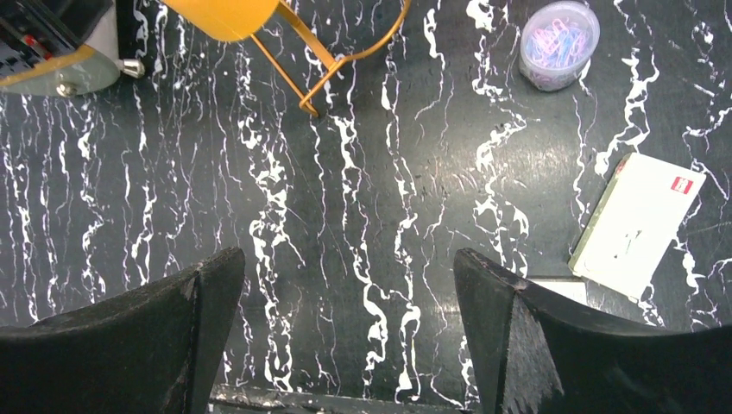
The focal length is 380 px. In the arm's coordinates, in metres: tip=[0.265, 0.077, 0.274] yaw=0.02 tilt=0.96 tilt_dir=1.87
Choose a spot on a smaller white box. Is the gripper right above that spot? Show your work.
Smaller white box: pixel (652, 191)
Spot straight below the gripper: (448, 234)
Offset right in the picture ≈ 0.171 m
Offset up in the picture ≈ 0.037 m
Picture right, in the arm's axes = (cos(yaw), sin(yaw)) = (cos(0.02), sin(0.02)) = (1.000, 0.020)
Picture up, in the arm's axes = (-sin(yaw), cos(yaw)) = (-0.020, 1.000)
Move = offset right × picture right + offset up × picture up = 0.171 × (1.000, 0.020) + 0.037 × (-0.020, 1.000) = (0.170, 0.040) m
New position = tip + move = (0.265, 0.077) + (0.170, 0.040) = (0.435, 0.117) m
Length of the move = √(0.170² + 0.040²) = 0.175 m
Lined up (within 0.02 m)? 0.175 ≥ 0.02, so no
